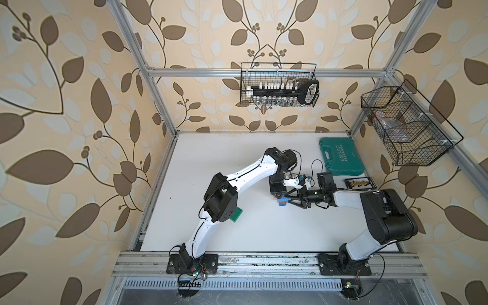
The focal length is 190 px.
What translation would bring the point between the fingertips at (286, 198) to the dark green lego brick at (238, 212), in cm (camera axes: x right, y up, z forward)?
-22.8, -6.4, 0.3
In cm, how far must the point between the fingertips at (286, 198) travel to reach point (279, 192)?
14.8
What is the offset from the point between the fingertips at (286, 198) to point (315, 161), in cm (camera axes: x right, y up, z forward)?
13.0, 17.4, -0.9
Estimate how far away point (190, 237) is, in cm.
64.2
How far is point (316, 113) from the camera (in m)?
1.144
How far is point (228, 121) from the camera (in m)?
1.194
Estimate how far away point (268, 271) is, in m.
0.744
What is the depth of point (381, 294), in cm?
69.1
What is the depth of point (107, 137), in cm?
71.2
